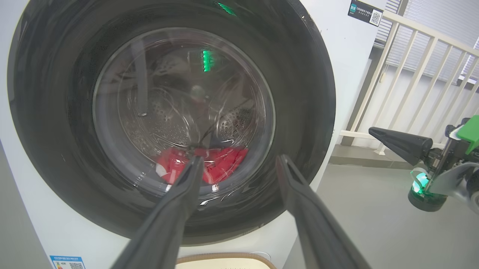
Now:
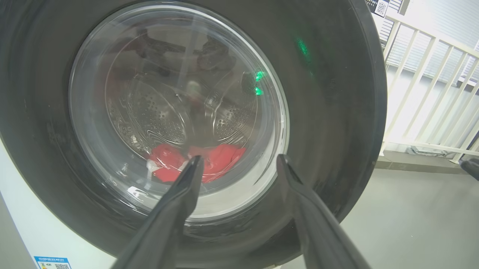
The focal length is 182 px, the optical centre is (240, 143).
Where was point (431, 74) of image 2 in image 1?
[431, 73]
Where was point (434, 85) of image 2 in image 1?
[434, 84]
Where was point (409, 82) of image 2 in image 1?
[409, 81]
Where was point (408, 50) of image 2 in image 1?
[407, 50]
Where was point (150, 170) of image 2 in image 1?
[158, 172]
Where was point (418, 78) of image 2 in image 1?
[418, 77]
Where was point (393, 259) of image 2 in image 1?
[394, 256]
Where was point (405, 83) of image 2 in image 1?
[405, 83]
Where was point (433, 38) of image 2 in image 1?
[432, 37]
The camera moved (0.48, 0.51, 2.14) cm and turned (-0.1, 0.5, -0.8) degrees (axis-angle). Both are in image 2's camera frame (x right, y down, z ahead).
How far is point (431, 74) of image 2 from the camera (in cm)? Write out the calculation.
In image 1: (431, 73)
Lens distortion: too large to triangulate
Depth by eye ≈ 126.6 cm
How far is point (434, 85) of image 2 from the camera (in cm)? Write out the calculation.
In image 1: (434, 84)
Lens distortion: too large to triangulate
Depth by eye ≈ 130.0 cm
